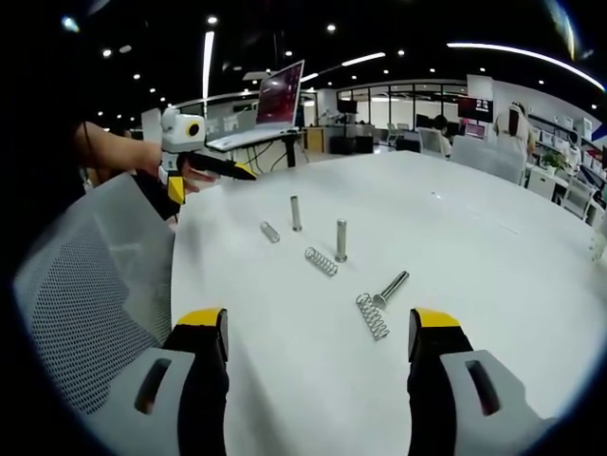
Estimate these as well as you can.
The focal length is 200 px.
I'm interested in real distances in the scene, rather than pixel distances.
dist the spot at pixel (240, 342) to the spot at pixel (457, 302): 24.1 centimeters
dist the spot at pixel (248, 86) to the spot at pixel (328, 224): 623.5 centimeters
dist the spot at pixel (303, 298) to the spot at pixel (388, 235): 18.1 centimeters
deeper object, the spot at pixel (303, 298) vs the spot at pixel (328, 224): the spot at pixel (328, 224)
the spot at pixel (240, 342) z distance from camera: 16.2 centimeters
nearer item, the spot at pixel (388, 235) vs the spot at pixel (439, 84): the spot at pixel (388, 235)
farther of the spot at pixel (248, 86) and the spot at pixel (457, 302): the spot at pixel (248, 86)
